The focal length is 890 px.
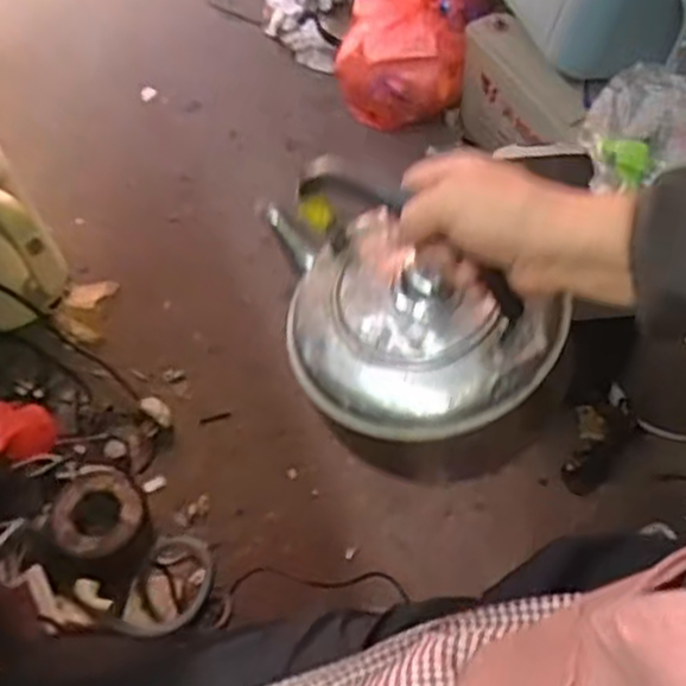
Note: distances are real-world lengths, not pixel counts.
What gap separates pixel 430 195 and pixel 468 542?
718 mm

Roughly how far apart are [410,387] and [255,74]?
1.14 m

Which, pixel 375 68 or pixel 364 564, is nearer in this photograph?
pixel 364 564

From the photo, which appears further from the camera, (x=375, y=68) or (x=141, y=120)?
(x=141, y=120)

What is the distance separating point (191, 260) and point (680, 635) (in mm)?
1237

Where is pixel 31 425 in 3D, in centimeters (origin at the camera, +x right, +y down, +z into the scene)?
(-39.1, 10.3, 117.9)

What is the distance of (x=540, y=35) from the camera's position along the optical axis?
1278 mm

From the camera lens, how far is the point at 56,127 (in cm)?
166.8

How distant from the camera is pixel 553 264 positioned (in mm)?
534

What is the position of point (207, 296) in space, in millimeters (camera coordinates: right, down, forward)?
(-206, -73, 1396)

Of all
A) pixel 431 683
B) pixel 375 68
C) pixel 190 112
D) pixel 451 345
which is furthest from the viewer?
pixel 190 112

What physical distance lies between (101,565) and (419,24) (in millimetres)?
925

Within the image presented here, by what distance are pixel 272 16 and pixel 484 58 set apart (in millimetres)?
506

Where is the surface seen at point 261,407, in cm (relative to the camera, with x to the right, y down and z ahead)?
(-11.3, 9.1, 129.1)

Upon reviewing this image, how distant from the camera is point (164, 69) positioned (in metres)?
1.68

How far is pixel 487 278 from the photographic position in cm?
57.7

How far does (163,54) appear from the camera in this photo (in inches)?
67.08

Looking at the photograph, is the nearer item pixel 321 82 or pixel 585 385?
pixel 585 385

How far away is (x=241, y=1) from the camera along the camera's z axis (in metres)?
1.78

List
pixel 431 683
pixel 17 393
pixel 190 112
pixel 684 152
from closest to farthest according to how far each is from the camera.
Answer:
pixel 431 683
pixel 684 152
pixel 17 393
pixel 190 112

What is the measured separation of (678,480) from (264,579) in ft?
1.89

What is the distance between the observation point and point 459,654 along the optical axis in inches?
18.55

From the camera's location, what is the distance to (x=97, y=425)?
1.27 m
